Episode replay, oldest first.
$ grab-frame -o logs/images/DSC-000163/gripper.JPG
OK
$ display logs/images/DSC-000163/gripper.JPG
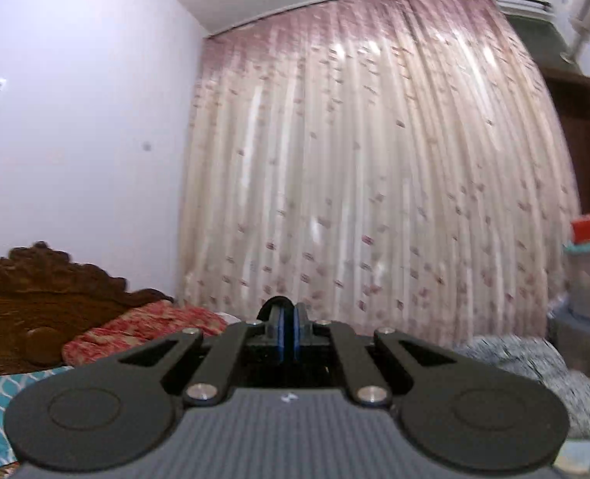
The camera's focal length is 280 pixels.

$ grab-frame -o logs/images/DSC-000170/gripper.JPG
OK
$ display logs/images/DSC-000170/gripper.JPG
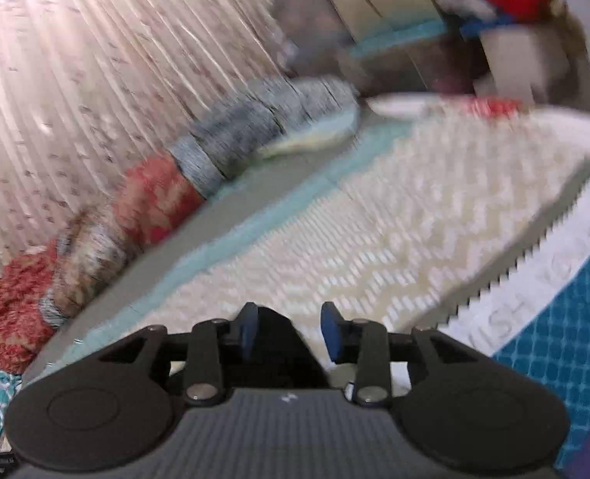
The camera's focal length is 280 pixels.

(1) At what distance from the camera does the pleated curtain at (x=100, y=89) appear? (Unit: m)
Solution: 1.02
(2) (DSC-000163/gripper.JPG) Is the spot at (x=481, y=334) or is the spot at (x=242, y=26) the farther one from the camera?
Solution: spot at (x=242, y=26)
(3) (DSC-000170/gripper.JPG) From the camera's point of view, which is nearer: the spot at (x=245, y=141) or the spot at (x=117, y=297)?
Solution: spot at (x=117, y=297)
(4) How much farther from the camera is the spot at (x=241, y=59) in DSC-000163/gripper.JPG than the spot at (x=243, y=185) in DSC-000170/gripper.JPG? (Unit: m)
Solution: 0.91
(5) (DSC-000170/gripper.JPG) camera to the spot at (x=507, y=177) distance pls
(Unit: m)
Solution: 0.22
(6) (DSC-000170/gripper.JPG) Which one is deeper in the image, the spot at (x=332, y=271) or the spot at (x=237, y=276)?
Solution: spot at (x=237, y=276)
